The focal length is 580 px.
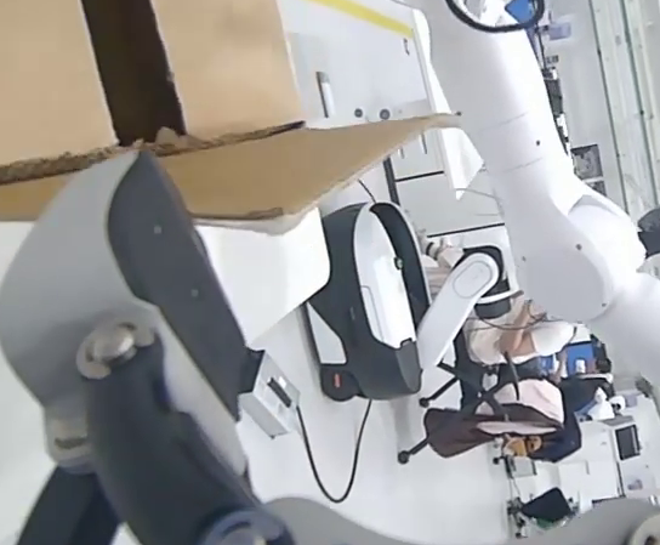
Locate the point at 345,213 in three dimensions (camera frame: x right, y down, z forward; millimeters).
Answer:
(51, -202, 2036)

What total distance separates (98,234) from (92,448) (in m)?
0.030

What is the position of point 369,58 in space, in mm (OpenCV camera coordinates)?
(212, -1256, 3338)

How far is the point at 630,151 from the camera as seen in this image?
6.076m

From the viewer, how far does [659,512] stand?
0.208 ft

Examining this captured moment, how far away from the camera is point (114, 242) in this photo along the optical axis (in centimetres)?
9.4

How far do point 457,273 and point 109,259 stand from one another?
6.782 feet

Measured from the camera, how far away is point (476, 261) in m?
2.059

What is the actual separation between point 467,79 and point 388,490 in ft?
8.183

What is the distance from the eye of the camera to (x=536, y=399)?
111.65 inches

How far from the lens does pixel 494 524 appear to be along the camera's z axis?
4.397 metres

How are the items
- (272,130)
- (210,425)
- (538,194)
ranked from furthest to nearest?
1. (538,194)
2. (272,130)
3. (210,425)

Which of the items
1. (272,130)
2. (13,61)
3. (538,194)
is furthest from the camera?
(538,194)

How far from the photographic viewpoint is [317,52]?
8.659ft

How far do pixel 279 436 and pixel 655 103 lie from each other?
5850 mm

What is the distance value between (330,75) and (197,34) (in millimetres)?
2528

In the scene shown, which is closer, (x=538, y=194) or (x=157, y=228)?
(x=157, y=228)

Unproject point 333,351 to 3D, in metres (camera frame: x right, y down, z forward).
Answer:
(0.017, 0.285, 2.237)

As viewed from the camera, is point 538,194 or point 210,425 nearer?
point 210,425

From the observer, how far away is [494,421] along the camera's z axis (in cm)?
280.7

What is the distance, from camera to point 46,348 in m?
0.092

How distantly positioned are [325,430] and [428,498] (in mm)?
1245

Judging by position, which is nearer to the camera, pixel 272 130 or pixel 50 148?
pixel 50 148
